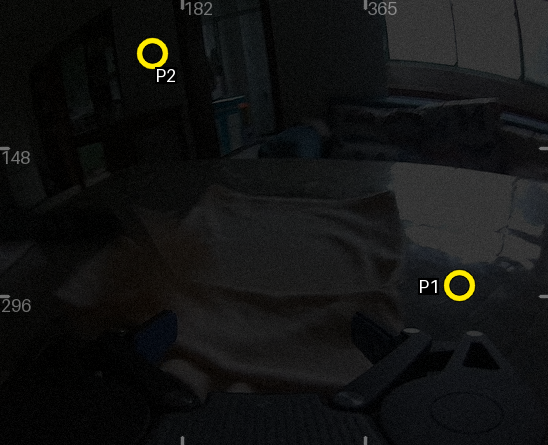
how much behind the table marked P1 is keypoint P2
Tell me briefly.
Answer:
The difference in camera distance, keypoint P2 minus the table marked P1, is 196cm.
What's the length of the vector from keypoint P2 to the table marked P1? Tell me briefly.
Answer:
A string stretched from keypoint P2 to the table marked P1 would measure 286cm.
